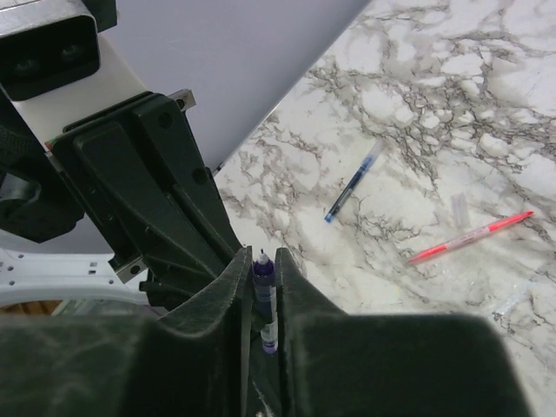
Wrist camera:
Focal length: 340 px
Were the blue pen located at <352, 182> swapped with the pink-red pen located at <469, 237>, would the blue pen located at <352, 182> move toward the left side of the frame? No.
To shift a zoomed-in viewing window from the blue pen located at <352, 182> over to the pink-red pen located at <469, 237>, would the window move right or left? Right.
